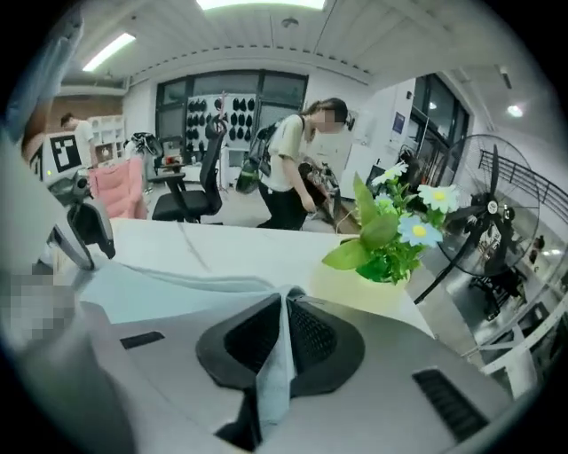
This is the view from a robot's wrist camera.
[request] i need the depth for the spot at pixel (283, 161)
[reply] 34 inches
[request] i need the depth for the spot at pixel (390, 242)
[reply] 4 inches
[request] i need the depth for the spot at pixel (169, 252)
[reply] 7 inches
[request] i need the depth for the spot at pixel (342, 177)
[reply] 89 inches
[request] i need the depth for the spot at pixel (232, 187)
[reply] 104 inches
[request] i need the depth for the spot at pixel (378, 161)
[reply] 95 inches
